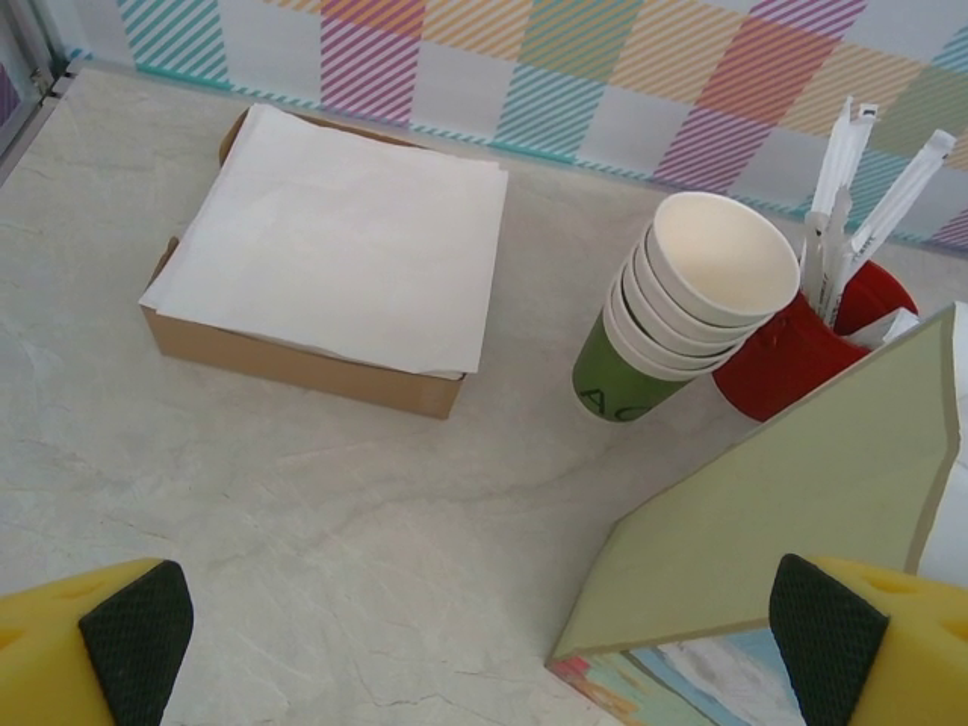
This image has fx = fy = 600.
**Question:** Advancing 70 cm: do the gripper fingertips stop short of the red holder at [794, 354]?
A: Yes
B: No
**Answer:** B: No

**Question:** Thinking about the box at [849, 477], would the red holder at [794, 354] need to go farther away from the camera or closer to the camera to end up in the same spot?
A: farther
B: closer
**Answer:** B: closer

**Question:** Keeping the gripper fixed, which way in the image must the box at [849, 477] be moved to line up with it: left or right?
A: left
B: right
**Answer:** A: left

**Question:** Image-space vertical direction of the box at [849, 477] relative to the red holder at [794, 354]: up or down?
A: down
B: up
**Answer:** A: down

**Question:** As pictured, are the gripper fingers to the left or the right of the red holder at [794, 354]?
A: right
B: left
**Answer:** B: left

